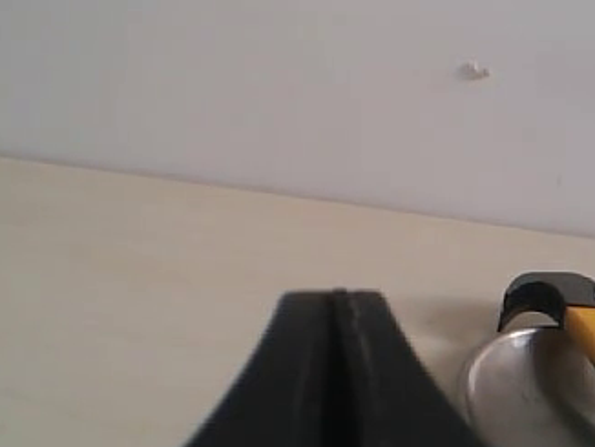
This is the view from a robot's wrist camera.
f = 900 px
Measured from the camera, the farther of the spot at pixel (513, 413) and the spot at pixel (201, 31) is the spot at pixel (201, 31).
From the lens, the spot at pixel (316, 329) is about 104 mm away.
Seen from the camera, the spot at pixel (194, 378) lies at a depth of 494 mm.
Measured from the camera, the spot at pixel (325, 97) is 673 mm away.
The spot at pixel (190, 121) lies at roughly 684 mm from the camera.
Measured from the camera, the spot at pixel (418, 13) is 639 mm away.
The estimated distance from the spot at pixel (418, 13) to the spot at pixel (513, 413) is 290 mm.
